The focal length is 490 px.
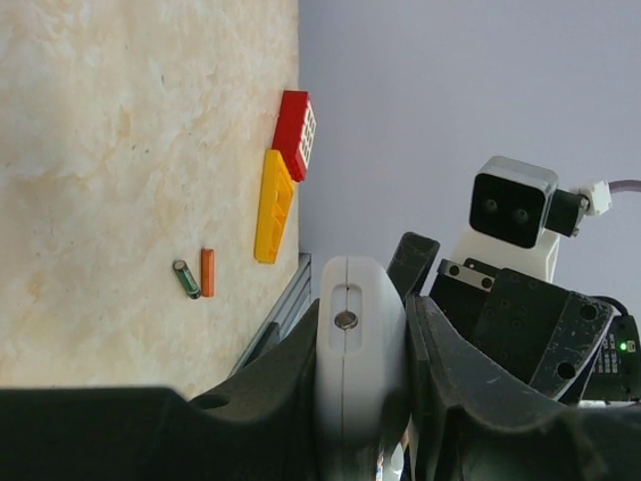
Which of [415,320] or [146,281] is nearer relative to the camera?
[415,320]

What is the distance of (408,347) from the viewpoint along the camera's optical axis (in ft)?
0.384

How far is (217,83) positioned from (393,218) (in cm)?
42.8

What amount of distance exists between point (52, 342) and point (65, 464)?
27.7 cm

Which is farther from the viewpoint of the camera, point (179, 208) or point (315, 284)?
point (315, 284)

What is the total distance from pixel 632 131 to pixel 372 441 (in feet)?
2.499

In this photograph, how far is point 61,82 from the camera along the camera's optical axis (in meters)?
0.265

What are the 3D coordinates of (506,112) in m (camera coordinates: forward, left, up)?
(0.708, -0.278, 0.192)

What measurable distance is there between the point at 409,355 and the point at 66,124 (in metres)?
0.236

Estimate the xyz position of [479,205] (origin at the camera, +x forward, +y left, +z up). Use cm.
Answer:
(27.4, -9.1, 2.0)

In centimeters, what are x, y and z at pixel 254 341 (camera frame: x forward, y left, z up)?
(61.1, 7.9, -12.4)

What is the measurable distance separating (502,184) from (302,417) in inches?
8.77

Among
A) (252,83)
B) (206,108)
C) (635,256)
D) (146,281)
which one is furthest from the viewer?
(635,256)

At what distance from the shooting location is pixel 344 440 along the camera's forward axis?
96 millimetres

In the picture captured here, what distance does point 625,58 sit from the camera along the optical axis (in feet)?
2.126

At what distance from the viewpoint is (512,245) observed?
27.3 cm

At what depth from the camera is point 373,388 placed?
9.7 cm

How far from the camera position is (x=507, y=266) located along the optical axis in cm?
27.4

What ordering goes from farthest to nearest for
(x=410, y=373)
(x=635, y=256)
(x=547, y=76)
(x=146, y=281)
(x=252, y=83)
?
(x=635, y=256) > (x=547, y=76) > (x=252, y=83) > (x=146, y=281) > (x=410, y=373)

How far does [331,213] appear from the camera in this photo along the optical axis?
825 millimetres

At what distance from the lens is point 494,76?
0.695 m

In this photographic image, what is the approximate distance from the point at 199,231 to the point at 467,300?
0.254 metres
